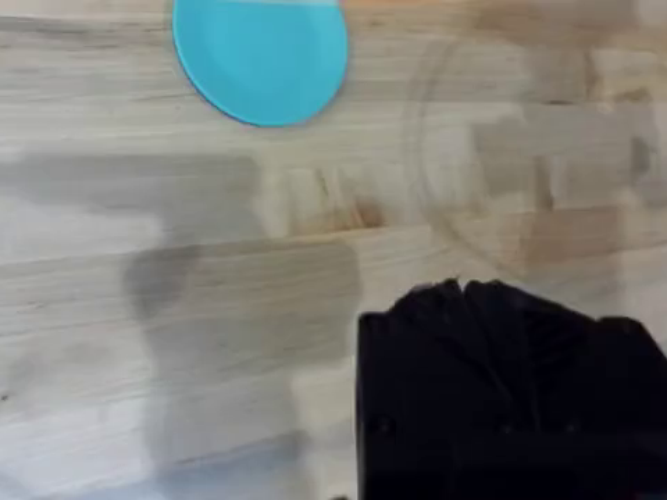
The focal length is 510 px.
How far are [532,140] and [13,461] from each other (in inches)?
17.00

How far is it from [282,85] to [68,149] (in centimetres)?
13.7

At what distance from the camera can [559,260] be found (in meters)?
0.439

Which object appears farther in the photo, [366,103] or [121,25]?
[366,103]

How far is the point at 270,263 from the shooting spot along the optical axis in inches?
13.65

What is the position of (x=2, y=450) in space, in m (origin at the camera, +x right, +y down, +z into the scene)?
(-0.190, 0.115, 0.293)

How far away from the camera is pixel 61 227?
0.301 meters

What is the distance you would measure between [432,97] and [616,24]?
0.681 ft

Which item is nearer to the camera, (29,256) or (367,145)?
(29,256)

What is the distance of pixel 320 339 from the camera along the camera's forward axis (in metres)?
0.362

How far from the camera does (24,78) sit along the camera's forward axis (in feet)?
0.960

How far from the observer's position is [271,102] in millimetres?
337

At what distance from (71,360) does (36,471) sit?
67 mm

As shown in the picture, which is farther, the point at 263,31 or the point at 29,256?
the point at 263,31

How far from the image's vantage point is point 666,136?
480 millimetres

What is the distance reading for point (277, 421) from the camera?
35.2 cm

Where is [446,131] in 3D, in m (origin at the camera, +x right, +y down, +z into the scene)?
(0.088, -0.092, 0.393)
